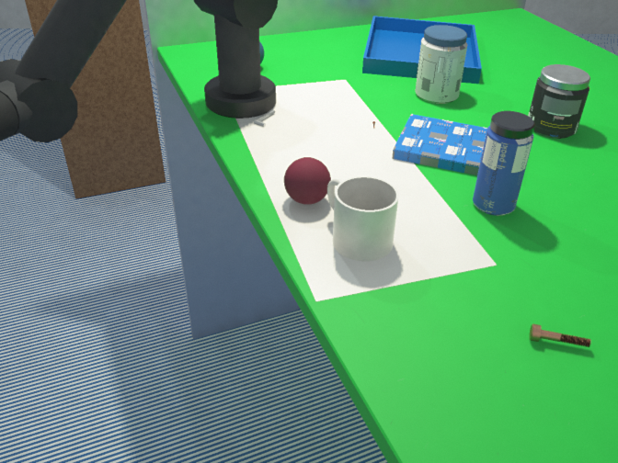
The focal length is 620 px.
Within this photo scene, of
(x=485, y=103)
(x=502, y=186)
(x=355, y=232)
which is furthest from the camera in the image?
(x=485, y=103)

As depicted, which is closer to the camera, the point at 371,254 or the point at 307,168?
the point at 371,254

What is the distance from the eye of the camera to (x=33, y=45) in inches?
36.18

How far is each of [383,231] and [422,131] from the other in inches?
13.07

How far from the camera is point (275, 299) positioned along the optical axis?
1.929 m

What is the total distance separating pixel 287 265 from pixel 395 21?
0.893 metres

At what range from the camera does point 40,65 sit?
3.011ft

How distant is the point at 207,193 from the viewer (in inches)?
63.50

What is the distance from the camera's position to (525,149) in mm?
807

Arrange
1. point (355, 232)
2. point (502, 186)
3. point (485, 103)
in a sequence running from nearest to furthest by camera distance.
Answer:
point (355, 232), point (502, 186), point (485, 103)

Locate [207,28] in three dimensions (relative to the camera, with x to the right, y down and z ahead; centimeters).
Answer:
(-22.0, -44.3, 136.9)

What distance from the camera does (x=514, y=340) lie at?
68.3cm

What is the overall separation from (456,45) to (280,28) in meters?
0.489

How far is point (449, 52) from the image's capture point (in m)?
1.098

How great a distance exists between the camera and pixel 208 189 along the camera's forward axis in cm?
160.8

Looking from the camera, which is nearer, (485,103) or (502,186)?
(502,186)

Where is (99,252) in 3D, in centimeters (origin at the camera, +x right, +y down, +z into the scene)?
(-72.8, 7.2, 221.7)

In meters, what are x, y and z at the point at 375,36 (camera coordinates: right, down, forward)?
(0.155, -0.454, 1.437)

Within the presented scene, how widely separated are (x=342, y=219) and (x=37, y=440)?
124.2 centimetres

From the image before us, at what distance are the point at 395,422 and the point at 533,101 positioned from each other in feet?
2.274

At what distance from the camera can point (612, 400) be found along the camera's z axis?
618 millimetres

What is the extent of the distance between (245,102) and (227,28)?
0.123 m
